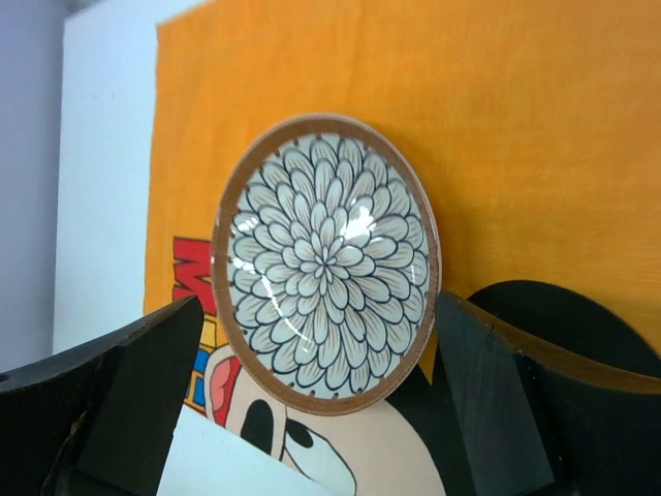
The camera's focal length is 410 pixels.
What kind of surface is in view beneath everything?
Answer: Orange cloth with a cartoon print
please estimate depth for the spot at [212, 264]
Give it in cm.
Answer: 35 cm
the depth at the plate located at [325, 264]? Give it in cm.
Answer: 31 cm
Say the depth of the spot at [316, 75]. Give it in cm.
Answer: 32 cm
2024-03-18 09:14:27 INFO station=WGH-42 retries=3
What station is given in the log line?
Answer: WGH-42
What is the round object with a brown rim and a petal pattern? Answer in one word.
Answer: Plate
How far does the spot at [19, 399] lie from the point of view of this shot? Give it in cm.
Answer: 6 cm
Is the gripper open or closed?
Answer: It is open.
